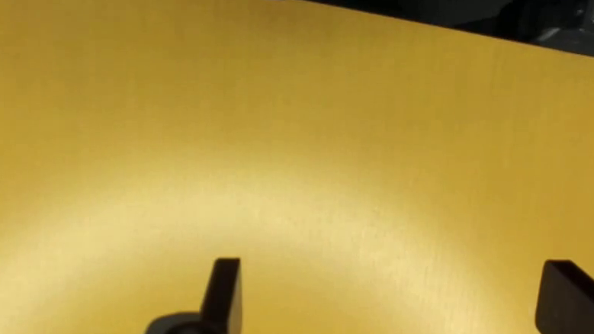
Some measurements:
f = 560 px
Can you tell how far point (x=236, y=37) is from the camera?
=> roughly 0.399 m
What's the z-distance of point (x=505, y=163) from the camera?
=> roughly 0.448 m
Tell me how far it is between point (x=331, y=115) and point (x=342, y=201).
=> roughly 0.067 m
